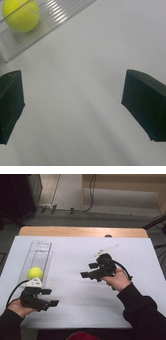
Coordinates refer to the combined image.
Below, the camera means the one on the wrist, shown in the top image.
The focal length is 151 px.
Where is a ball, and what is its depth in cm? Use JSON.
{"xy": [21, 14], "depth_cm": 24.8}
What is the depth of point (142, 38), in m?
0.217
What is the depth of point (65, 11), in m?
0.300
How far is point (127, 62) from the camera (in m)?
0.209
